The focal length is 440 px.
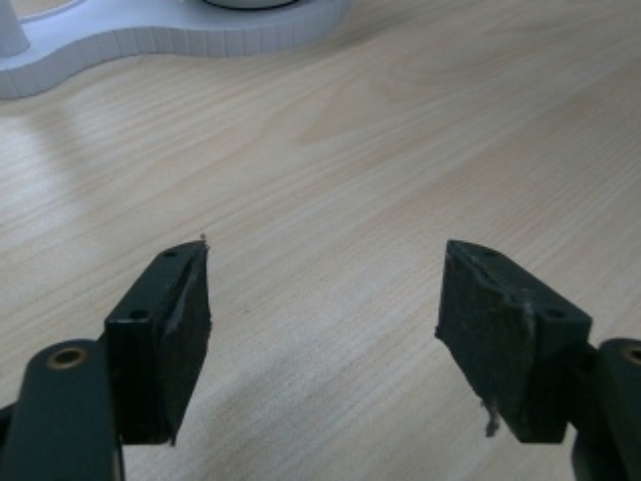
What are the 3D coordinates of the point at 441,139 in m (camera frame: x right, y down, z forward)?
(0.056, -0.047, 0.206)

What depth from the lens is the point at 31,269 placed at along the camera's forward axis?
14.5cm

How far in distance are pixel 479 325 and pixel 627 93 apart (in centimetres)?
22.4

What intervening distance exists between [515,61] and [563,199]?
11.3 centimetres

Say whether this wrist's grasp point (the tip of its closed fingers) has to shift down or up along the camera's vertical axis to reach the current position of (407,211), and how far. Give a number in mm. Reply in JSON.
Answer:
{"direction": "up", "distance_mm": 19}

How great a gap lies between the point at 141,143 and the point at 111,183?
0.091 feet

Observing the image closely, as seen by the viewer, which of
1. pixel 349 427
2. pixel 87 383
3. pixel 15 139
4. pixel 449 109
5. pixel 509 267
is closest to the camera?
pixel 87 383

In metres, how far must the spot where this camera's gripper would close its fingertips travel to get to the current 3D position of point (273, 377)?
0.039

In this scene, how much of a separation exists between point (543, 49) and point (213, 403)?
0.272m

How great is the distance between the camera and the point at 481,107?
0.226m

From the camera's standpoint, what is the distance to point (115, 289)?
0.143 meters

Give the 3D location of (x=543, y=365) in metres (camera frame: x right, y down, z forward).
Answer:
(0.035, 0.020, 0.071)

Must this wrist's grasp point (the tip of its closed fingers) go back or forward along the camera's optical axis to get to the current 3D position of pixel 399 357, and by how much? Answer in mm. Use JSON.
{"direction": "forward", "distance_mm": 22}

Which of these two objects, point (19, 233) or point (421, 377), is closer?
point (421, 377)

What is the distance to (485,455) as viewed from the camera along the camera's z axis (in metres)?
0.119

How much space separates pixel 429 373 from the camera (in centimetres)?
13.3

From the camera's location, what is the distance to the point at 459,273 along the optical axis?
9.4cm

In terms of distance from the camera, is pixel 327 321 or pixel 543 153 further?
pixel 543 153

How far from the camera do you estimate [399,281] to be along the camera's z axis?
0.504ft

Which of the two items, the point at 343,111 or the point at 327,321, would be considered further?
the point at 343,111

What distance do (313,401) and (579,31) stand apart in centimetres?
29.2

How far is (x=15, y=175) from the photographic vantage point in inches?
6.85

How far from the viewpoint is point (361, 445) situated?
0.118 metres

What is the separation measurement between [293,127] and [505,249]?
10.7cm

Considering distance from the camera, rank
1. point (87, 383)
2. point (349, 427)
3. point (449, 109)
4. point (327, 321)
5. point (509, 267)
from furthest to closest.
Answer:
point (449, 109), point (327, 321), point (349, 427), point (509, 267), point (87, 383)

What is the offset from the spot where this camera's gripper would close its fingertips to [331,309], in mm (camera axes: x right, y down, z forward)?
(2, 15, 30)

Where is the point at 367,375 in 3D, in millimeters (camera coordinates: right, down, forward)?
(14, 40, 131)
